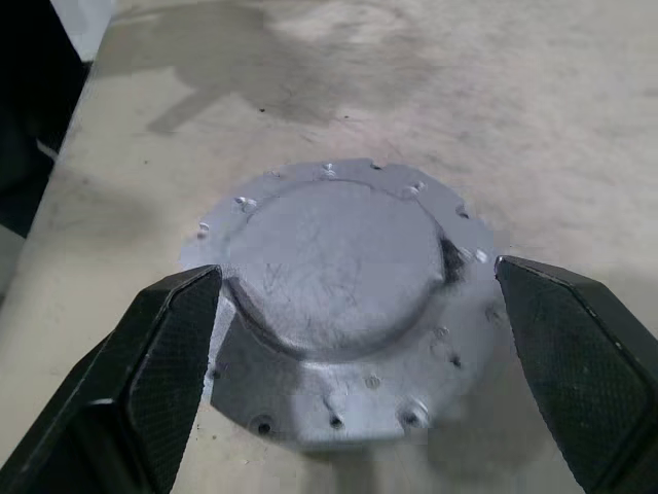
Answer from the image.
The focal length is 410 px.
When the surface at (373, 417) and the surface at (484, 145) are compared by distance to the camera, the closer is the surface at (373, 417).
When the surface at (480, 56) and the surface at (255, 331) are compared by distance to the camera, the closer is the surface at (255, 331).
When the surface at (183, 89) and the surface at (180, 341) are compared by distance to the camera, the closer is the surface at (180, 341).
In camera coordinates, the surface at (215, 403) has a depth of 9.4 cm.
